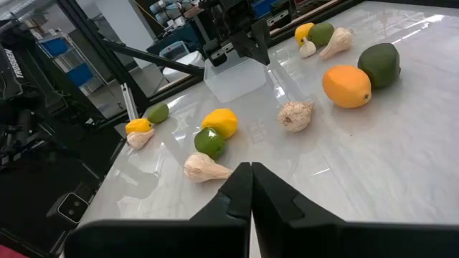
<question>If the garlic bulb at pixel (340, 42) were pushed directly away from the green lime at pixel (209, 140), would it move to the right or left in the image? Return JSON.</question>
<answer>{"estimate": "right"}</answer>
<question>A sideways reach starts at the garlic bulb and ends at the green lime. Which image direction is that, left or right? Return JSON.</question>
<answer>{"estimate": "left"}</answer>
